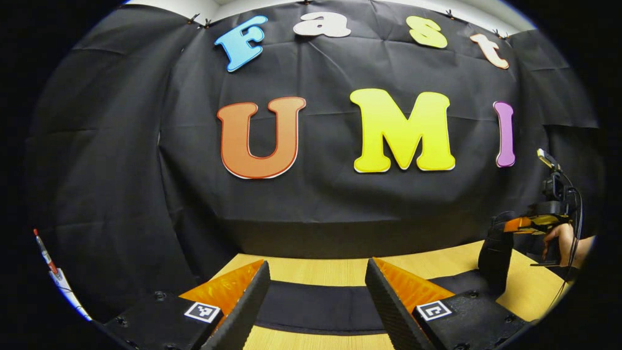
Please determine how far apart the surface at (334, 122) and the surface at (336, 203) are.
about 6.0 inches

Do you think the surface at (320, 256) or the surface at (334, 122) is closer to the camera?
the surface at (334, 122)

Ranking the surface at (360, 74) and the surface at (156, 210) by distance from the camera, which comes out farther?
the surface at (156, 210)

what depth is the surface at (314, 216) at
about 13.5 inches

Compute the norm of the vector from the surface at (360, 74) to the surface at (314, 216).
about 11.3 inches

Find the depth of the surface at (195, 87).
about 12.3 inches

